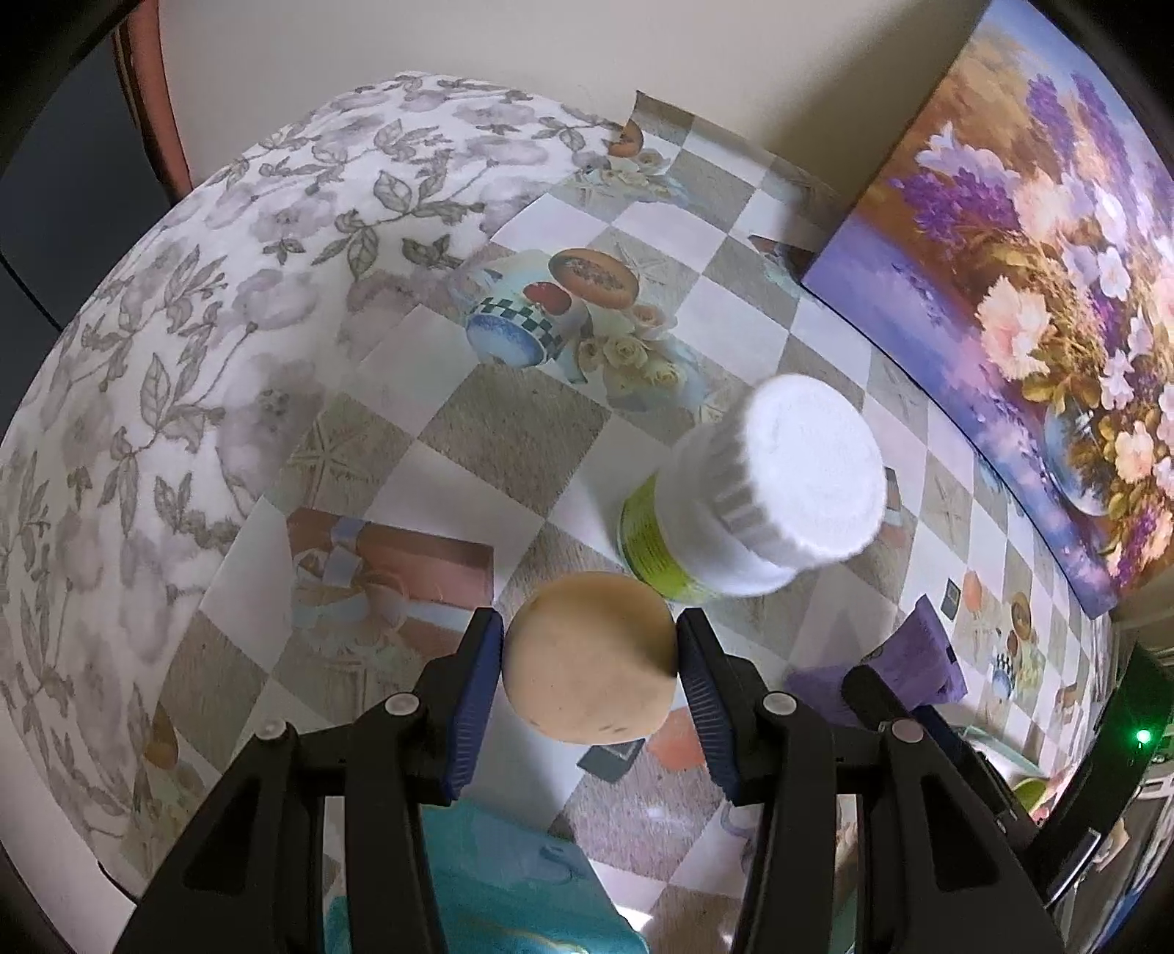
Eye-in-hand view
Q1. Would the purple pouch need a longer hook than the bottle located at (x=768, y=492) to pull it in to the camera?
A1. yes

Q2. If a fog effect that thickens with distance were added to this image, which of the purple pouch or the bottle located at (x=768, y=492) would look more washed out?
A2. the purple pouch

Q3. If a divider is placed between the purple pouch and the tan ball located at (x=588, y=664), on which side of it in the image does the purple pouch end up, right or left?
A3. right

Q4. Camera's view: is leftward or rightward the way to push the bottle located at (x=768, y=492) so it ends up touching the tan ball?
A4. leftward

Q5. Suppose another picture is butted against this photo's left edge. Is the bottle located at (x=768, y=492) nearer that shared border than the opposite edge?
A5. no

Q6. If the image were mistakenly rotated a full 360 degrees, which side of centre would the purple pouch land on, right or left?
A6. right

